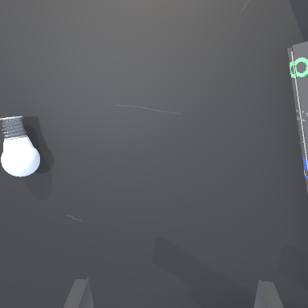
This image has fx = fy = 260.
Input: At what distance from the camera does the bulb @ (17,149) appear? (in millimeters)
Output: 148 mm.
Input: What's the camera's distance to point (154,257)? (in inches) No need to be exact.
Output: 6 in.
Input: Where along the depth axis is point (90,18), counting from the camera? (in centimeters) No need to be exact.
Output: 14 cm.
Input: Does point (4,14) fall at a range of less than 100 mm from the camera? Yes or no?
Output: No.
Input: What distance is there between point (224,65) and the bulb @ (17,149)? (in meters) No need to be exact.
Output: 0.12 m.
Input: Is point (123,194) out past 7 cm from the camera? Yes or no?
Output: Yes.
